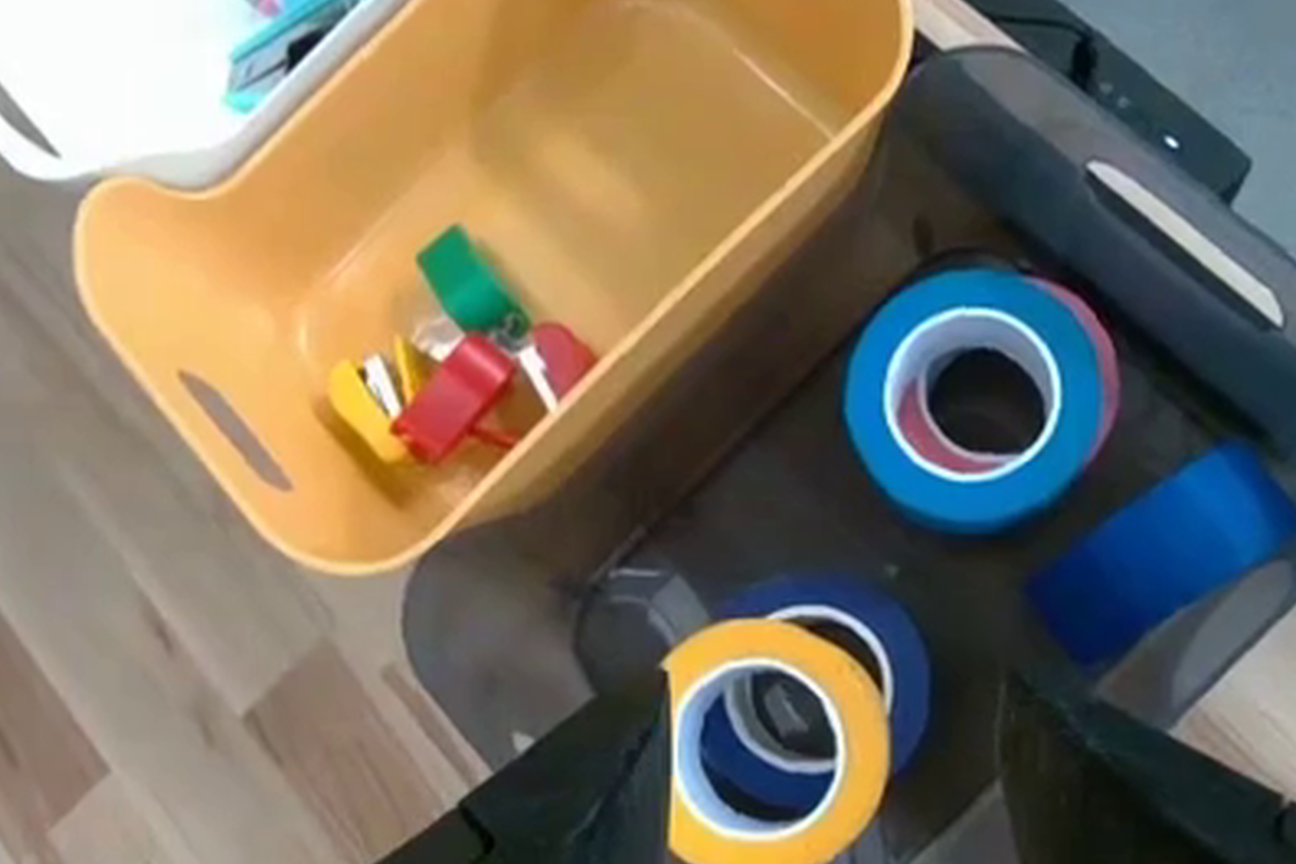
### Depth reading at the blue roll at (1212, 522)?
9.0 inches.

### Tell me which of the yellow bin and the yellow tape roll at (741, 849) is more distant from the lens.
The yellow bin.

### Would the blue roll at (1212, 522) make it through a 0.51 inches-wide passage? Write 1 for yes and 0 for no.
0

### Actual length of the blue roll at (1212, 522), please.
2.4 inches.

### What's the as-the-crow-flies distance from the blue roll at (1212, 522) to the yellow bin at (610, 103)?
8.9 inches.

